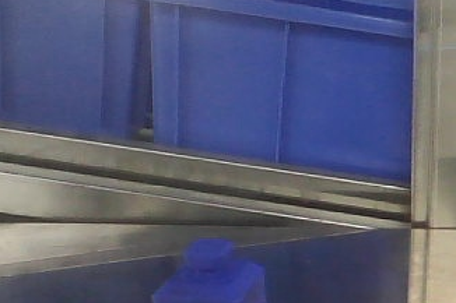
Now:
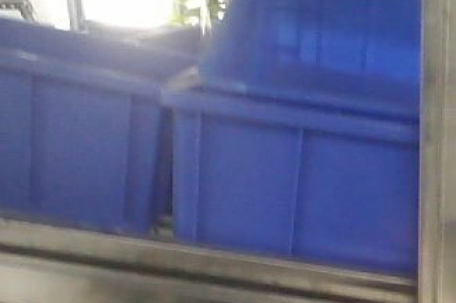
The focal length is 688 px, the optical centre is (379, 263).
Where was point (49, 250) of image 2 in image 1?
[24, 156]
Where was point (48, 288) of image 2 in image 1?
[22, 194]
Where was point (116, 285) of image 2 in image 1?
[95, 191]
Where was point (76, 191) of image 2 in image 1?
[50, 97]
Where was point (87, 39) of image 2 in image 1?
out of view
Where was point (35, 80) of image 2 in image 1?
out of view
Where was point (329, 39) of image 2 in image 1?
out of view
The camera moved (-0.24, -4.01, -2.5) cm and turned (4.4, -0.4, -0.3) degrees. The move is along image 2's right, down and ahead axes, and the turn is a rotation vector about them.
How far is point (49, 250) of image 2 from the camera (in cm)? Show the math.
Same point in image 1: (24, 156)
Lens distortion: small
With the camera's turn undone = (24, 156) rotated by (-4.4, 0.4, 0.3) degrees = (34, 208)
Parallax in y = 208 - 250 = -42 px
Pixels from centre = 208 - 263 = -55 px
Depth = (focal length * move down - pixels from centre * move ahead) / parallax = (688 * (-4.01) - (-55) * (-2.5)) / (-42) = (-2758.88 - 137.5) / (-42) = -2896.38 / (-42) = 69.0 cm
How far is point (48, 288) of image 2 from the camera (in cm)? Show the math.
Same point in image 1: (22, 194)
Lens distortion: small
With the camera's turn undone = (22, 194) rotated by (-4.4, 0.4, 0.3) degrees = (30, 245)
Parallax in y = 245 - 288 = -43 px
Pixels from centre = 245 - 263 = -18 px
Depth = (focal length * move down - pixels from centre * move ahead) / parallax = (688 * (-4.01) - (-18) * (-2.5)) / (-43) = (-2758.88 - 45) / (-43) = -2803.88 / (-43) = 65.2 cm
